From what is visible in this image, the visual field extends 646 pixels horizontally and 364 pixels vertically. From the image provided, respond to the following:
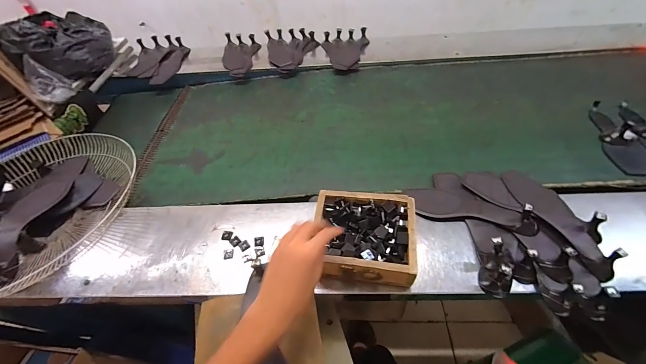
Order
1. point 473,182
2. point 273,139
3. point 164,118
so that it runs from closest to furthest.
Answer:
point 473,182, point 273,139, point 164,118

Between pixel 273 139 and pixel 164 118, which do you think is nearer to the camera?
pixel 273 139

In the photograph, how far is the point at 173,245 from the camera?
56.0 centimetres

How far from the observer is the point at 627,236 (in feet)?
1.702

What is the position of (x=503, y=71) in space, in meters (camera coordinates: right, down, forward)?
(0.584, -0.358, 0.896)

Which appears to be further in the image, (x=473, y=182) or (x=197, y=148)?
(x=197, y=148)

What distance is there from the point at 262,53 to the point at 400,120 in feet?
2.082

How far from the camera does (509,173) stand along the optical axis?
0.620m

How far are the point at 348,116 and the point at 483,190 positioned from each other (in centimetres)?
39.8

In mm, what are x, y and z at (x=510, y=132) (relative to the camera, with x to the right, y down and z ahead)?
(486, -129, 717)

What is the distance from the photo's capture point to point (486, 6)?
1638 millimetres

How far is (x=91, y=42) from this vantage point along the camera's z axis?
95.0 centimetres

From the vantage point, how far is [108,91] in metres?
1.004

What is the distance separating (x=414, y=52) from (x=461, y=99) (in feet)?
0.956

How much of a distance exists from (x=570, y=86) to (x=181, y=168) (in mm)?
1116

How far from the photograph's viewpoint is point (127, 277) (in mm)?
524

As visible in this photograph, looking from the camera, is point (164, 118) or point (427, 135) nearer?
point (427, 135)

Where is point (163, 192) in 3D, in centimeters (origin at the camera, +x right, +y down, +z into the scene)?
(-40.8, 2.7, 70.9)

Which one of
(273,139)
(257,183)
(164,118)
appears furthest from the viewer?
(164,118)

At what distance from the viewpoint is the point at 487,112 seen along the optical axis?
756mm

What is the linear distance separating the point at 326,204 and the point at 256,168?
26.6 centimetres

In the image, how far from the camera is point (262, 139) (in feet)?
2.563

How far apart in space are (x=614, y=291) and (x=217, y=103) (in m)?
1.040
